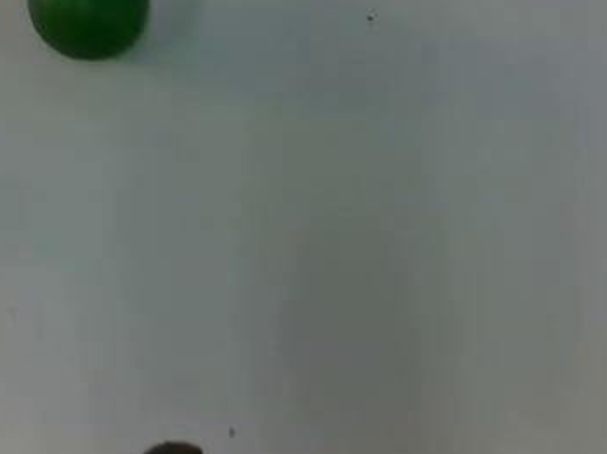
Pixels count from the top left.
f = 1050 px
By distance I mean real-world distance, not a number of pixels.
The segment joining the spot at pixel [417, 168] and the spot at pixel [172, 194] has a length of 4 in.
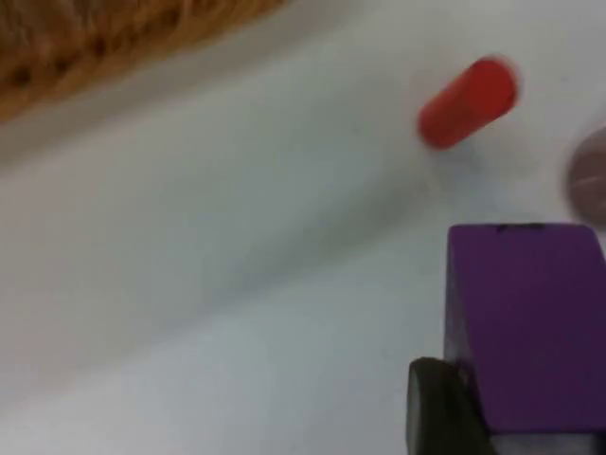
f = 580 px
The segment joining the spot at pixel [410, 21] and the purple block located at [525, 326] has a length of 10 in.
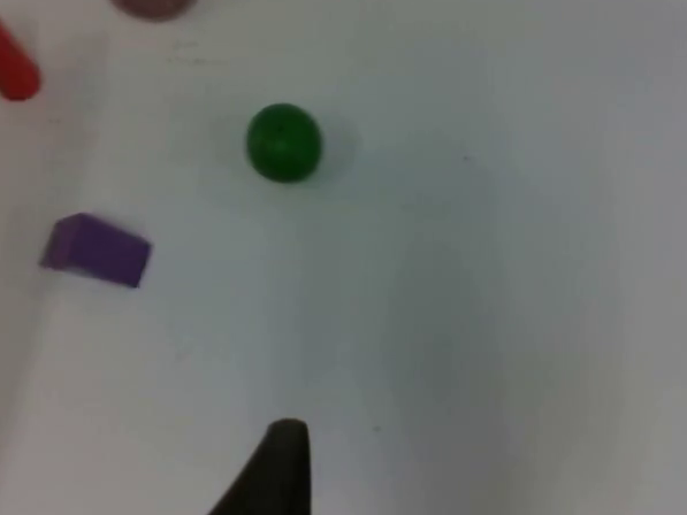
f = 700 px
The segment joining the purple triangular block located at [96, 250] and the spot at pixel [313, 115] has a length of 6 in.
